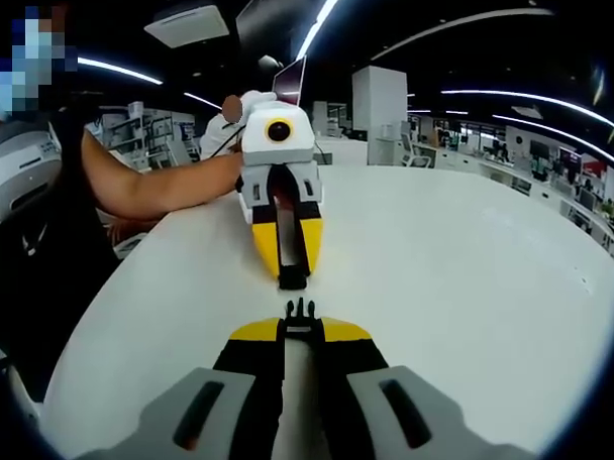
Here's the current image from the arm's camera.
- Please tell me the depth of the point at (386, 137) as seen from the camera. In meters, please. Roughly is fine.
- around 4.10 m
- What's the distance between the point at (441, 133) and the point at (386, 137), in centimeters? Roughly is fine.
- around 128 cm
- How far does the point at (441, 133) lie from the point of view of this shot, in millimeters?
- around 3187 mm
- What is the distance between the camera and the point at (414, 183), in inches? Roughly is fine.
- around 20 in
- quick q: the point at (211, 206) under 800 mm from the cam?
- yes
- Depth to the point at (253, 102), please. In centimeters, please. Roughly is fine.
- around 21 cm
